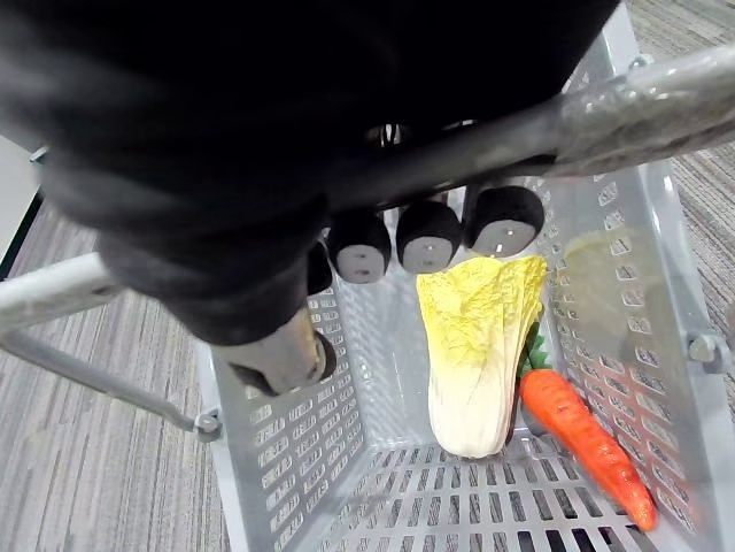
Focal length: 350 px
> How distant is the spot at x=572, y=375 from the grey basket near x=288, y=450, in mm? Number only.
251
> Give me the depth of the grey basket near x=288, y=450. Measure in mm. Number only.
254
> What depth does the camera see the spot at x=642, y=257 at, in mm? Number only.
170
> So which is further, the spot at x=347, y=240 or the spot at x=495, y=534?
spot at x=495, y=534
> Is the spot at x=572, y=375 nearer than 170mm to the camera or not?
no
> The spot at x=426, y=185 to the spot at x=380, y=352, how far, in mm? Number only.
338
